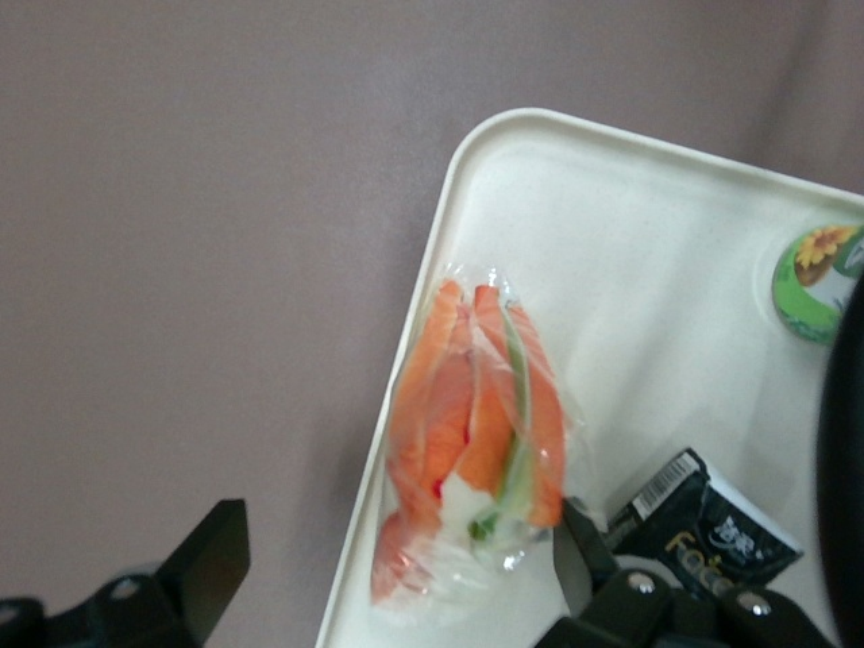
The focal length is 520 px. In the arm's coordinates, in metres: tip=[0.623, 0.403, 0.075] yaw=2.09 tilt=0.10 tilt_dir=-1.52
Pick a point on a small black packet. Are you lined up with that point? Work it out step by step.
Small black packet: at (702, 520)
Going straight down, the gripper lands at: (405, 503)
Offset right in the picture ≈ 0.107 m
Offset up in the picture ≈ -0.028 m
Picture right, in the arm's axes = (cos(yaw), sin(yaw)) = (cos(2.09), sin(2.09)) = (-0.496, 0.868)
Picture up, in the arm's axes = (-sin(yaw), cos(yaw)) = (-0.868, -0.496)
Move = offset right · picture right + offset up · picture up = 0.107 · (-0.496, 0.868) + (-0.028) · (-0.868, -0.496) = (-0.029, 0.107) m
Target = tip + move = (0.623, 0.403) + (-0.029, 0.107) = (0.594, 0.510) m
Length of the move = √((-0.029)² + 0.107²) = 0.111 m
Lined up (within 0.02 m)? 0.111 ≥ 0.02, so no
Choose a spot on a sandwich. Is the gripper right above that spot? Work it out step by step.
Sandwich: at (473, 439)
Going straight down, the gripper lands at: (405, 503)
Offset right in the picture ≈ 0.020 m
Offset up in the picture ≈ 0.022 m
Picture right, in the arm's axes = (cos(yaw), sin(yaw)) = (cos(2.09), sin(2.09)) = (-0.496, 0.868)
Picture up, in the arm's axes = (-sin(yaw), cos(yaw)) = (-0.868, -0.496)
Move = offset right · picture right + offset up · picture up = 0.020 · (-0.496, 0.868) + 0.022 · (-0.868, -0.496) = (-0.029, 0.006) m
Target = tip + move = (0.623, 0.403) + (-0.029, 0.006) = (0.594, 0.409) m
Length of the move = √((-0.029)² + 0.006²) = 0.030 m
Lined up (within 0.02 m)? 0.030 ≥ 0.02, so no
